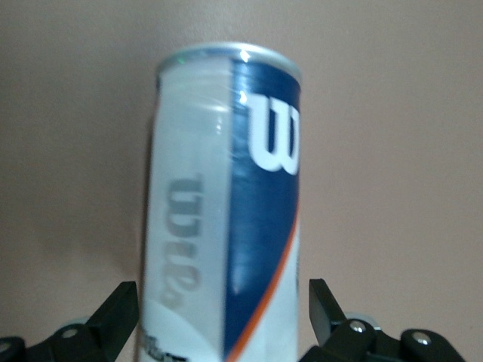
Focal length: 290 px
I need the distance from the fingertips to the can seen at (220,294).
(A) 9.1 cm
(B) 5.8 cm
B

